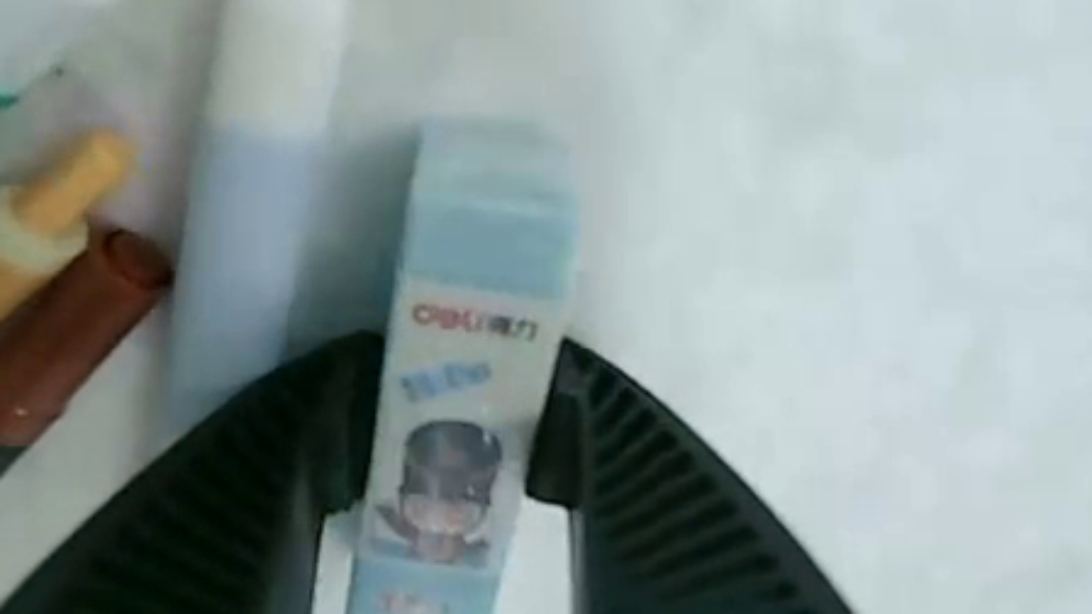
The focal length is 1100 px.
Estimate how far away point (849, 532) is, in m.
0.138
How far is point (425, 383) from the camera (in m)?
0.115
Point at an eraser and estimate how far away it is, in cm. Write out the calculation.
Pixel: (469, 269)
Edges: (380, 385), (541, 411)
Size in pixels = √((541 - 380)² + (411 - 385)²) = 163 px
Real size ≈ 1.7 cm
Depth = focal length · real size / size in pixels = 1100 · 1.7 / 163 = 11.5 cm
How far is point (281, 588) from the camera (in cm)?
9.6
